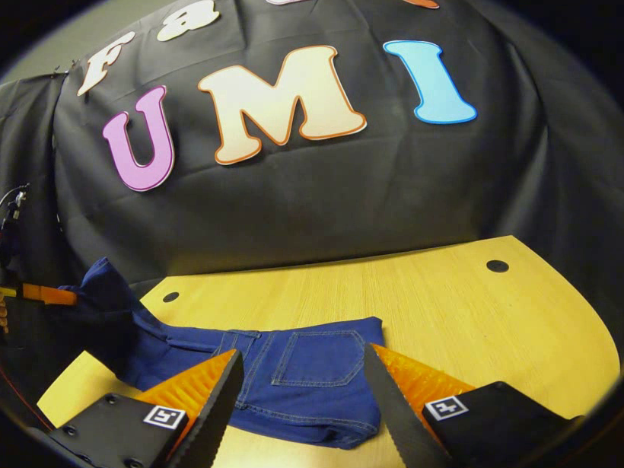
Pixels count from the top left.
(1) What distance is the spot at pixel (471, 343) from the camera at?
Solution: approximately 10.8 in
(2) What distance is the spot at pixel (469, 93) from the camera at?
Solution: approximately 16.1 in
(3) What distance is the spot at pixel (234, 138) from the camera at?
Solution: approximately 20.5 in
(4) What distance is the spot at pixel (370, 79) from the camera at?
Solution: approximately 17.6 in
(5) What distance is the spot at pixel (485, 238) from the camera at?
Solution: approximately 21.8 in
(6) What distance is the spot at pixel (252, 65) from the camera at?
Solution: approximately 17.8 in
